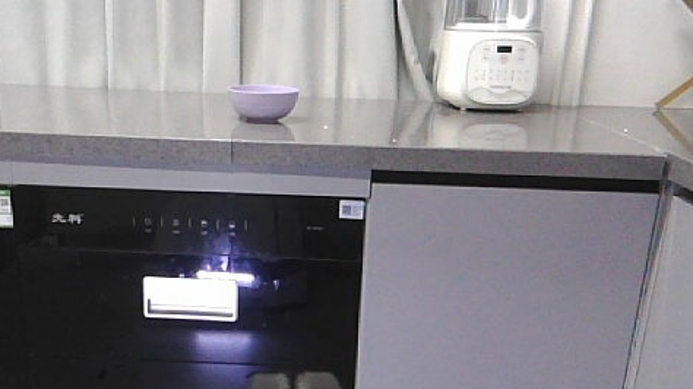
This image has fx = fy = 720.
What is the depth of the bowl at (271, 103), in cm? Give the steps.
True span ≈ 11.4 cm
Opposite edges: (231, 103), (294, 103)
Span in pixels = 294 - 231 = 63 px
Distance from the camera = focal length · true span / span in pixels = 720 · 11.4 / 63 = 130.3 cm
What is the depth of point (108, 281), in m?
1.258
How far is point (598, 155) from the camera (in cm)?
113.9
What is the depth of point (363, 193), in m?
1.188
